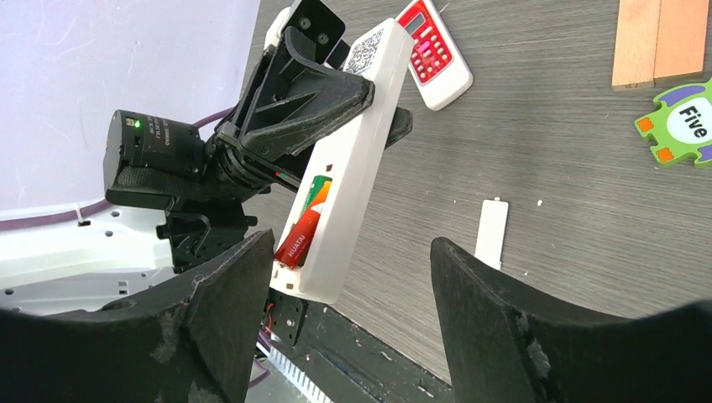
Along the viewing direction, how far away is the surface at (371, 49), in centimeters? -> 19.2 centimeters
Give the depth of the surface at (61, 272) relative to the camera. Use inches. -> 11.5 inches
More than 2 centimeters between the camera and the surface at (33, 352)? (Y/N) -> Y
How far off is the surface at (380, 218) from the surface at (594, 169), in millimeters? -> 221 millimeters
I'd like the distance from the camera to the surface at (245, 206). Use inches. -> 25.5 inches
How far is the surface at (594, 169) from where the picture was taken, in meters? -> 0.286 meters
